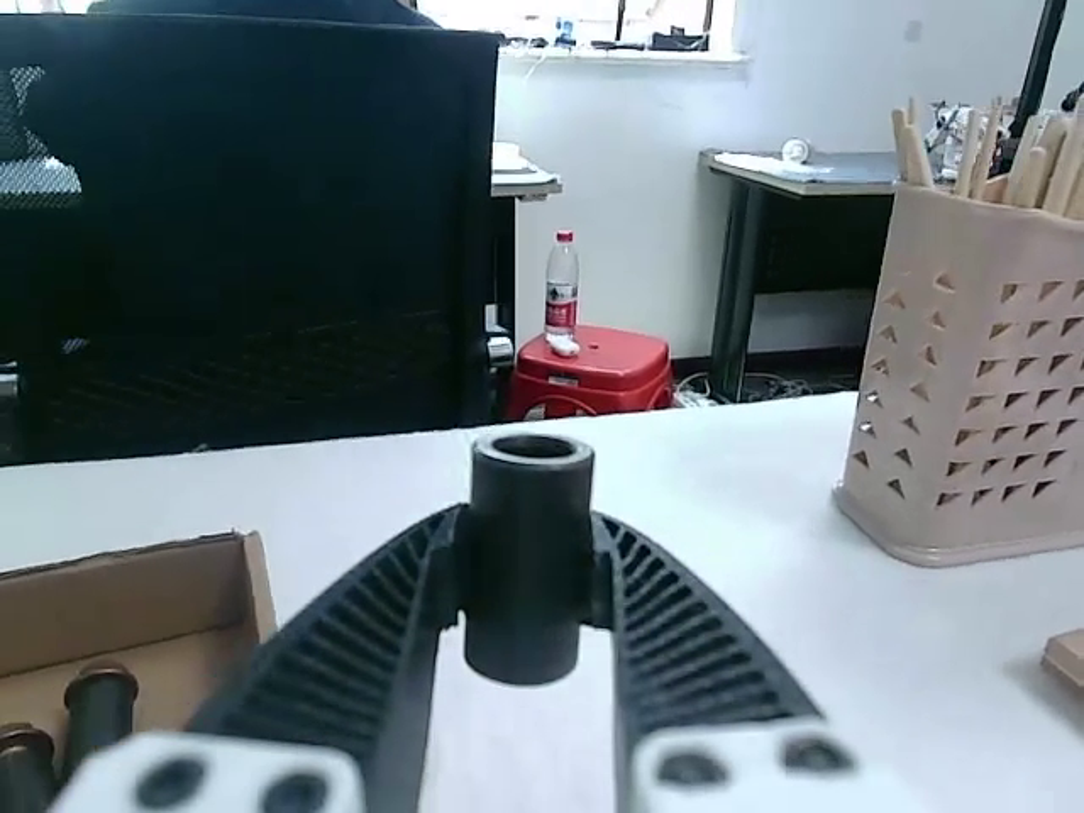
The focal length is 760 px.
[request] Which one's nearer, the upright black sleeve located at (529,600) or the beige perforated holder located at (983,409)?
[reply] the upright black sleeve
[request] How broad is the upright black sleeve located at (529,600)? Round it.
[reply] 2 centimetres
